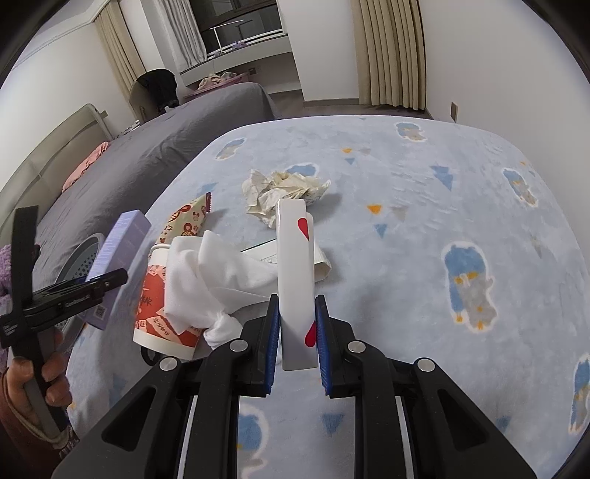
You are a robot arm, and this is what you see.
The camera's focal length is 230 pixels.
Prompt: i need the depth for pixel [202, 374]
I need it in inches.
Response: 2.6 inches

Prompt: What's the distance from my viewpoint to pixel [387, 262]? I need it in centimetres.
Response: 18.6 centimetres

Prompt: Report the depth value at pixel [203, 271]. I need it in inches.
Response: 5.9 inches

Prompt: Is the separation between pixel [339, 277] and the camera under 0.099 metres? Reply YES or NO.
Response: NO

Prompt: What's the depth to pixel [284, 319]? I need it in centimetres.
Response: 10.7 centimetres

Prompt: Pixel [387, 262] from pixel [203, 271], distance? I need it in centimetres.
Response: 14.9 centimetres

